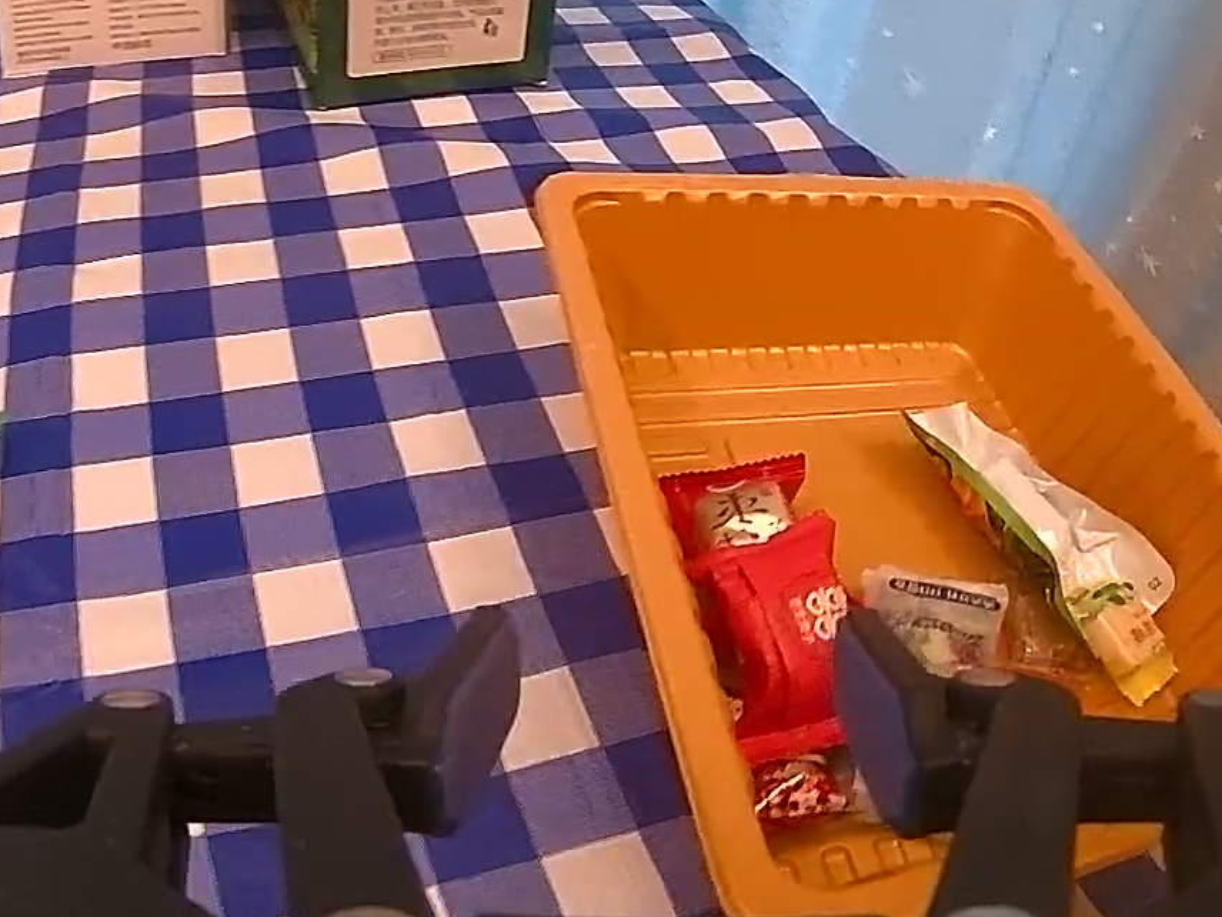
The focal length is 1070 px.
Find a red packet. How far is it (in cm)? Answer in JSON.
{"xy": [777, 599], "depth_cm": 27.9}
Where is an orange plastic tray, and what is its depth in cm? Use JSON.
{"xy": [737, 314], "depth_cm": 41.1}
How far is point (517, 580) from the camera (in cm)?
32.1
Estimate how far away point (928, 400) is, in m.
0.419
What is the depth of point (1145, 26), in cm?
96.8
